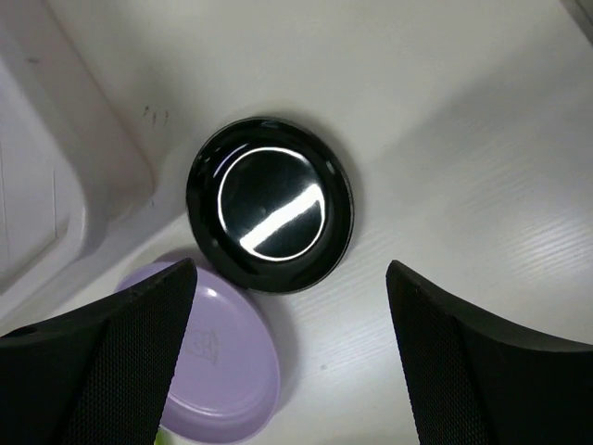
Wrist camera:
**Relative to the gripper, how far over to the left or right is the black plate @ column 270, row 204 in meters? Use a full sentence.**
Seen from the wrist camera, the black plate @ column 270, row 204 is offset from the fingertips by 0.025 m left.

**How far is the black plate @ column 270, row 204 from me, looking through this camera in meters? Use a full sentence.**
In this image, the depth of the black plate @ column 270, row 204 is roughly 0.313 m.

